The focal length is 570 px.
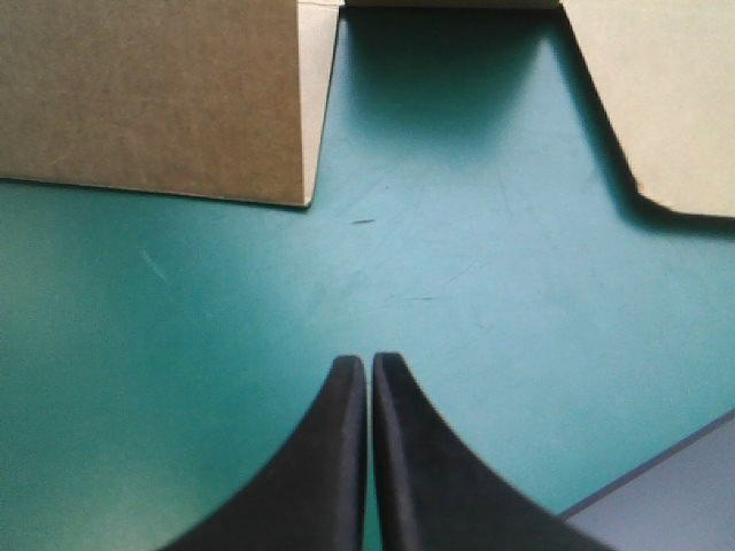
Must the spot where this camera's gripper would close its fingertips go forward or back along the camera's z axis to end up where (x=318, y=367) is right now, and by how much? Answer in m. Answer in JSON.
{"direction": "forward", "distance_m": 0.101}

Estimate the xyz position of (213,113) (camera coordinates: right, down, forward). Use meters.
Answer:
(-0.060, -0.054, 0.227)

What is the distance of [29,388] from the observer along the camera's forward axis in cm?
22.2

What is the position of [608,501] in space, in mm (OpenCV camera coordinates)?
(87, 90, 203)

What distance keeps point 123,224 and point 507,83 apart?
7.13 inches

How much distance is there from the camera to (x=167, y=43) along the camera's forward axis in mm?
217

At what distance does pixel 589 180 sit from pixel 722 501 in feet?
0.423

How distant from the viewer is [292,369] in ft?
0.726

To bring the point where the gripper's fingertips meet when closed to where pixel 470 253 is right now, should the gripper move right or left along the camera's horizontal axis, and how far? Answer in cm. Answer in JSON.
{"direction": "right", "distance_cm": 4.3}

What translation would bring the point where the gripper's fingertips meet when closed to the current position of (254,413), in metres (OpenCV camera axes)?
(-0.043, 0.032, 0.096)

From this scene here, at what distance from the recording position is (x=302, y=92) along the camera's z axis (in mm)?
261

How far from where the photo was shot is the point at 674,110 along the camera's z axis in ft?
0.830

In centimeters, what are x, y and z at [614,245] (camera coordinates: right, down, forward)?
(10.3, -0.1, 23.4)

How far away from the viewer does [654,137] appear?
24.9 centimetres

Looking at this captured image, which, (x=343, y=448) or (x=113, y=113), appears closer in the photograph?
(x=343, y=448)

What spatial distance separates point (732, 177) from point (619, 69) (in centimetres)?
6.7

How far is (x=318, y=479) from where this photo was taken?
0.073 meters

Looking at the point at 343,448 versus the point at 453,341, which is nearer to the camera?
the point at 343,448

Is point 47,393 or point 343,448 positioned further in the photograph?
point 47,393

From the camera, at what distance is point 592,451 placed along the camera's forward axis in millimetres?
208

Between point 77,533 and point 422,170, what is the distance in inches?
7.52

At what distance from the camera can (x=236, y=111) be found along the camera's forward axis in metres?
0.226

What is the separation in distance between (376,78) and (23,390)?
0.196 metres

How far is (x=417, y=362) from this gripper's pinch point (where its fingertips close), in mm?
103

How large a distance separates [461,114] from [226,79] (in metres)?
0.103
